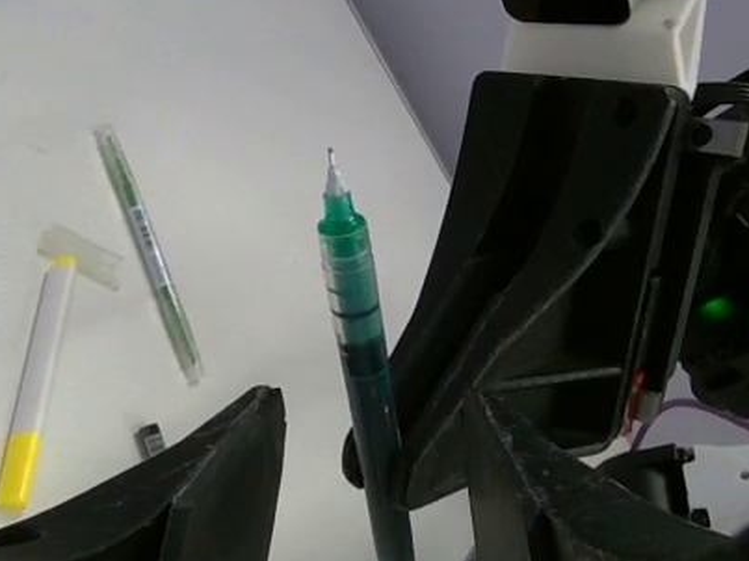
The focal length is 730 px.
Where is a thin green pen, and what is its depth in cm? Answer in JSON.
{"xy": [110, 151], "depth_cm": 40.6}
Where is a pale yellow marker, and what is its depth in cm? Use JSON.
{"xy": [73, 253], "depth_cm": 36.3}
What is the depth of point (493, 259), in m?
0.191
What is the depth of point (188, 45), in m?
0.502
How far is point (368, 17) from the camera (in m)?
0.782
